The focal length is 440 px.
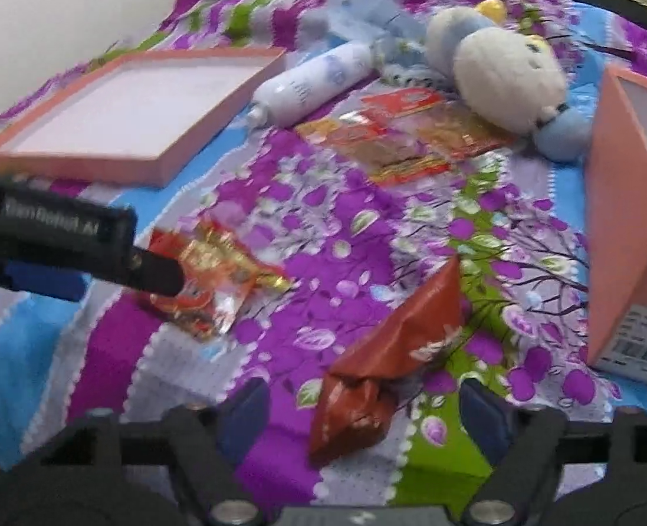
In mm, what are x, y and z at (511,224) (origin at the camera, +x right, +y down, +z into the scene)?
(156, -34, 342)

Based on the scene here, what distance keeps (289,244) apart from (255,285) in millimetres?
54

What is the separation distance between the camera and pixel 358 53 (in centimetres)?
54.4

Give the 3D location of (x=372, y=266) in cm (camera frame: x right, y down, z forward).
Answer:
(3.4, 0.2, 30.2)

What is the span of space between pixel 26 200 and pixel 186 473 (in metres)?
0.11

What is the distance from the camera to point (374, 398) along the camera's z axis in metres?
0.20

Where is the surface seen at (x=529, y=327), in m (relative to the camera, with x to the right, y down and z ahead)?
(0.119, 0.037, 0.232)

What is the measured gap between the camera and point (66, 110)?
56.2 centimetres

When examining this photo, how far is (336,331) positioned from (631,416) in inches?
7.68

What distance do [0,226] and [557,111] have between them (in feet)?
1.53

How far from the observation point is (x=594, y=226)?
30.7 cm

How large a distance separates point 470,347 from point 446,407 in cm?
4.4

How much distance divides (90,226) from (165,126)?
390 millimetres

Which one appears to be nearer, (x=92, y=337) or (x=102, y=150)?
(x=92, y=337)

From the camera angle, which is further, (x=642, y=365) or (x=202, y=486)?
(x=642, y=365)

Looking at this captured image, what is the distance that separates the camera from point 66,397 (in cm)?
23.2

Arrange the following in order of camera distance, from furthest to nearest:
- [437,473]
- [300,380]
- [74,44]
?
[74,44]
[300,380]
[437,473]

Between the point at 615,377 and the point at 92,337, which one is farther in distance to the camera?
the point at 92,337

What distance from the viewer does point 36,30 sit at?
3.357ft

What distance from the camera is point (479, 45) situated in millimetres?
402

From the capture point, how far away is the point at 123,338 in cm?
25.1

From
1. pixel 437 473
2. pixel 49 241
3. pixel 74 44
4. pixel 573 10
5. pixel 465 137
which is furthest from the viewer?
pixel 74 44

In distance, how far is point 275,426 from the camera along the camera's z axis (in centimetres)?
21.2
